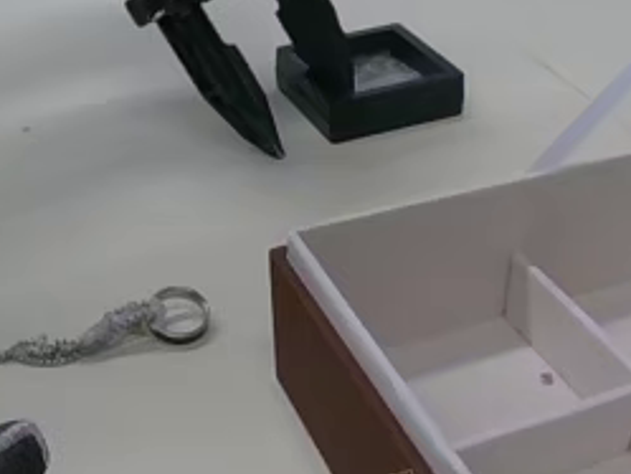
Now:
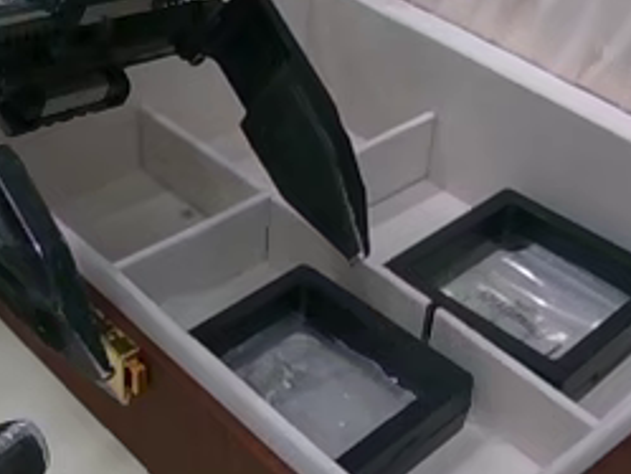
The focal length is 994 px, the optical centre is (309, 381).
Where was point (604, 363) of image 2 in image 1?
out of view
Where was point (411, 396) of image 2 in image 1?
out of view
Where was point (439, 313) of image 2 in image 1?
out of view
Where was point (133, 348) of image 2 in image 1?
out of view
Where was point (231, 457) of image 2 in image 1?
out of view
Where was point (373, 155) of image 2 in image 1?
out of view
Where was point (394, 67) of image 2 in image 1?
out of view
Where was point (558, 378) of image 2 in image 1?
out of view
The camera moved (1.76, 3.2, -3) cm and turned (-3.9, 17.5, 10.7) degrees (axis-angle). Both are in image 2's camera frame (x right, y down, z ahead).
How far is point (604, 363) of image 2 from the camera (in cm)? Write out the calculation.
Same point in image 1: out of view, so can't triangulate
Depth ≈ 29.0 cm
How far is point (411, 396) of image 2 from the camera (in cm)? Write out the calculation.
Same point in image 1: out of view, so can't triangulate
Depth ≈ 28.2 cm
